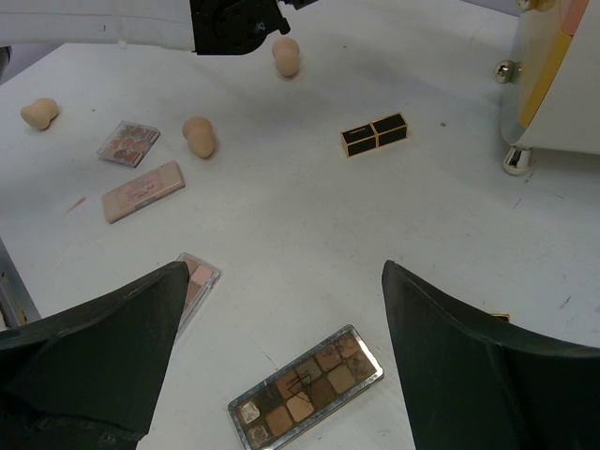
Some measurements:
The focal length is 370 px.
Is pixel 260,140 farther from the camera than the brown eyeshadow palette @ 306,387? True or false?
true
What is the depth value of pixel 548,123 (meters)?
around 0.281m
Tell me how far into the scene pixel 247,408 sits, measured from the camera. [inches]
around 12.5in
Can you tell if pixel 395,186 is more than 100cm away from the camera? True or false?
false
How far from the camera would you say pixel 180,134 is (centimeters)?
around 51.5cm
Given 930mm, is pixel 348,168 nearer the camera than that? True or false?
true
